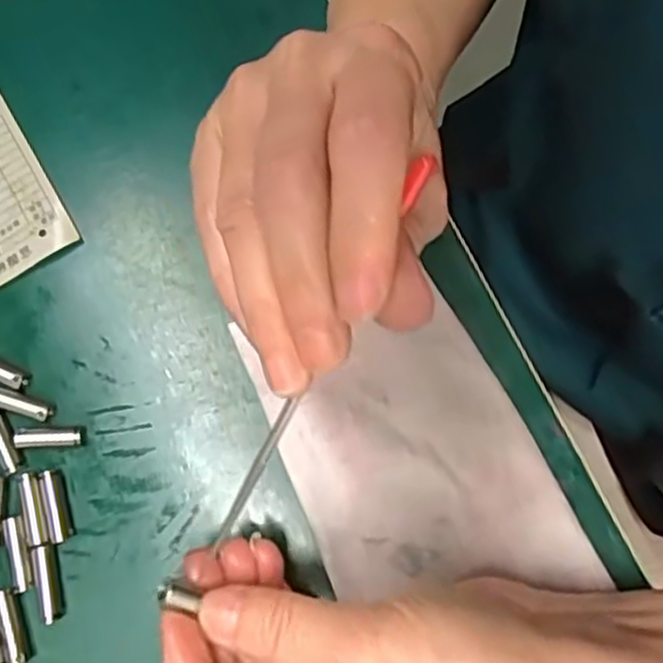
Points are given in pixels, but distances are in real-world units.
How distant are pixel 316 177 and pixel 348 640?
0.412ft

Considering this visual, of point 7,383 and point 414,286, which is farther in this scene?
point 7,383

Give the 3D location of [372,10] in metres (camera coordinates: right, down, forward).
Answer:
(0.016, -0.126, 0.269)

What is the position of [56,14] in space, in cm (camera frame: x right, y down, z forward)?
(-12.6, -14.5, 30.1)

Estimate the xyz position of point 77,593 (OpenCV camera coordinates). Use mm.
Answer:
(-91, 91, 264)

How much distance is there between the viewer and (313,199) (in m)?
0.155

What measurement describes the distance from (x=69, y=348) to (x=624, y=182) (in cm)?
20.6

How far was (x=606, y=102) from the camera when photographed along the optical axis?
22.0 cm

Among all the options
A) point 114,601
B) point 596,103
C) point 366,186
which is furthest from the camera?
point 114,601

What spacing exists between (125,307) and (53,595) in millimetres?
104

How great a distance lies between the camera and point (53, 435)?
271mm

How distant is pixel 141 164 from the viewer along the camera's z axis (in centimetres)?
29.3

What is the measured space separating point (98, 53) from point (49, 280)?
0.105m

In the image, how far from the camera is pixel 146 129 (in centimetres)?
29.6

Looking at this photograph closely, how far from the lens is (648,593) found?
0.257 meters

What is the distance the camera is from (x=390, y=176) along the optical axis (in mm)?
149

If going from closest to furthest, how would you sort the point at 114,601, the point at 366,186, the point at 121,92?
the point at 366,186 < the point at 114,601 < the point at 121,92

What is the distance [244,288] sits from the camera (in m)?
0.172

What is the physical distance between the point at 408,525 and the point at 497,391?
0.189ft

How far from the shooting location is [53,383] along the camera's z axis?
277mm

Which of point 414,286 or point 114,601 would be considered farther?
point 114,601

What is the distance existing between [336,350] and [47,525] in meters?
0.158

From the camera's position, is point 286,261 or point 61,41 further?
point 61,41
